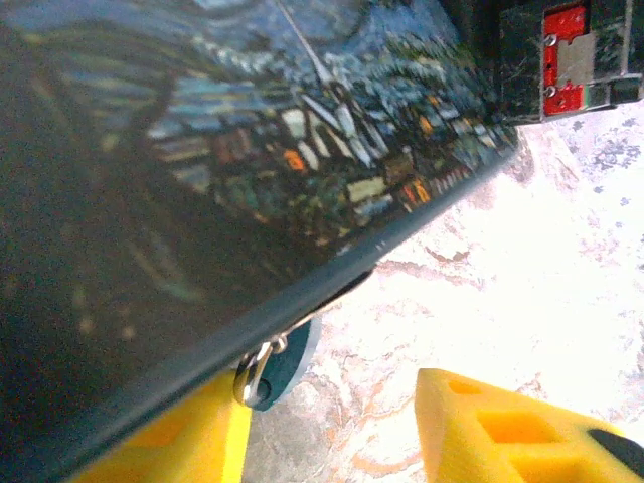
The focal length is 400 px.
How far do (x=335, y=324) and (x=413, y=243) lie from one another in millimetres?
69

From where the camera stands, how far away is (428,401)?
0.264 ft

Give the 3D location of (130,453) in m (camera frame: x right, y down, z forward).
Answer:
(-0.029, 0.031, 0.058)

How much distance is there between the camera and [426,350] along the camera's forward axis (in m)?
0.162

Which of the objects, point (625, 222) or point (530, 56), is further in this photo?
point (625, 222)

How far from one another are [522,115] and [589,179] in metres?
0.536

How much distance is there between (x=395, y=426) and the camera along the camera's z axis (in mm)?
136

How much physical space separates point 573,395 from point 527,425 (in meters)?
0.200

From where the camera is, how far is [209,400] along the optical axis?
73 millimetres

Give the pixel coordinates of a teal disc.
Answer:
[292, 353]

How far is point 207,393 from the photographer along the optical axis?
0.075m

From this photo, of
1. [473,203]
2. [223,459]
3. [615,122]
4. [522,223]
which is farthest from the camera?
[615,122]

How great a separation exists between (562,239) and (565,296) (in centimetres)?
6.7

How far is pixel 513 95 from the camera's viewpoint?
8.7 cm

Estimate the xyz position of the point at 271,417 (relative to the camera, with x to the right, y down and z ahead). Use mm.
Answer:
(-16, 49, 110)

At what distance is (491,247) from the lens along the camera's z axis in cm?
23.8

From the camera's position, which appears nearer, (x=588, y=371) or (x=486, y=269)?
(x=486, y=269)

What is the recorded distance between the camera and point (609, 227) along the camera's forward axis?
44.4 centimetres
